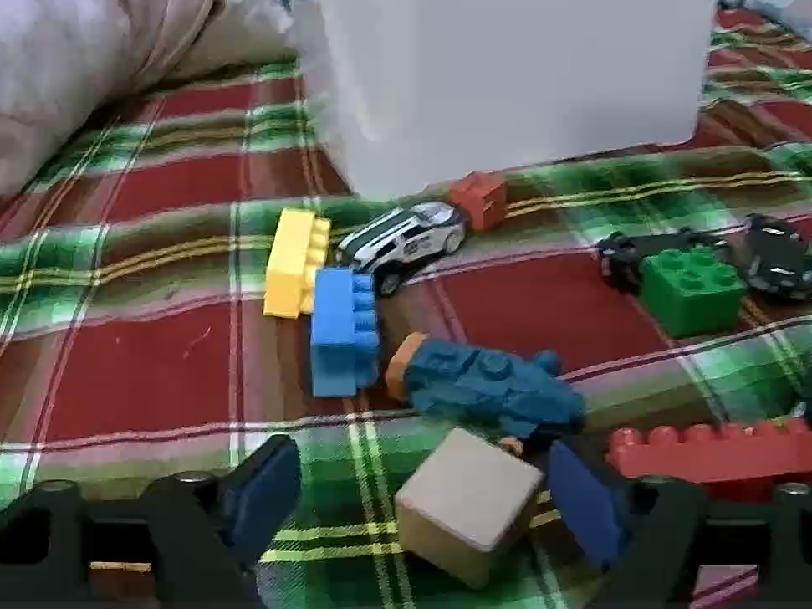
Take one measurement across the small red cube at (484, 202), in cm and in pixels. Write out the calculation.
True size ≈ 2.8 cm
Endpoints: (465, 177), (500, 221)
Size in the image = √((500 − 465)² + (221 − 177)²) = 56 px
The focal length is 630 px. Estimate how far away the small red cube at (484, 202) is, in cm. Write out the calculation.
Distance from the camera = focal length × true size / size in the image = 630 × 2.8 / 56 = 31.5 cm
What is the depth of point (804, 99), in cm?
46.8
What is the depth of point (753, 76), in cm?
50.8
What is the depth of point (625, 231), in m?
0.298
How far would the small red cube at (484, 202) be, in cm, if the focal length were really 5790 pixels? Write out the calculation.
Distance from the camera = focal length × true size / size in the image = 5790 × 2.8 / 56 = 289.5 cm
